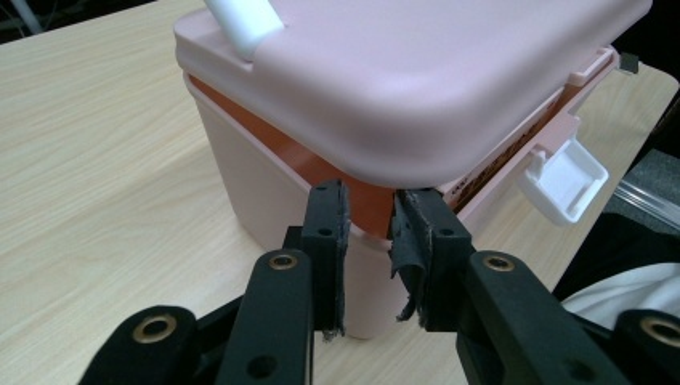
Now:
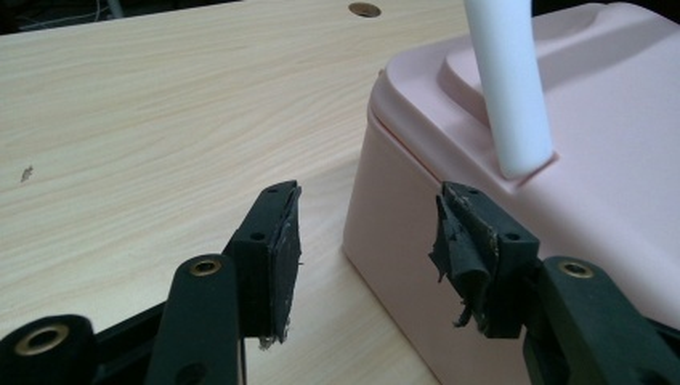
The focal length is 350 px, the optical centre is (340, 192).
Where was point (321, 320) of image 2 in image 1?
[218, 282]
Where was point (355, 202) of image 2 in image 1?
[219, 167]
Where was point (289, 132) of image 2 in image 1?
[186, 122]
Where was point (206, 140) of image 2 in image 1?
[102, 143]
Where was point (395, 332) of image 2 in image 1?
hidden
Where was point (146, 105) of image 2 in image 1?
[40, 120]
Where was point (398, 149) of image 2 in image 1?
[207, 103]
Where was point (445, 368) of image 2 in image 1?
hidden
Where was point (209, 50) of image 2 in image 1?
[104, 59]
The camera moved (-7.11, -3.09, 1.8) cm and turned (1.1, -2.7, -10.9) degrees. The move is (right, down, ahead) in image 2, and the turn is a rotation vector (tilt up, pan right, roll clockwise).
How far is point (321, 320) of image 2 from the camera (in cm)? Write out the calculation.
In image 1: (218, 282)
Lens distortion: small
Without the rotation = (218, 282) rotated by (-1.1, 2.7, 10.9) degrees = (220, 265)
Disparity in x = 220 - 321 = -101 px
Pixels from centre = 220 - 340 = -120 px
Depth = (focal length × move right - pixels from centre × move ahead) / disparity = (350 × (-7.11) - (-120) × 1.8) / (-101) = (-2488.5 - (-216)) / (-101) = -2272.5 / (-101) = 22.5 cm
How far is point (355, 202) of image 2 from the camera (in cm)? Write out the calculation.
In image 1: (219, 167)
Lens distortion: small
Without the rotation = (219, 167) rotated by (-1.1, 2.7, 10.9) degrees = (243, 154)
Disparity in x = 243 - 355 = -112 px
Pixels from centre = 243 - 340 = -97 px
Depth = (focal length × move right - pixels from centre × move ahead) / disparity = (350 × (-7.11) - (-97) × 1.8) / (-112) = (-2488.5 - (-174.6)) / (-112) = -2313.9 / (-112) = 20.7 cm
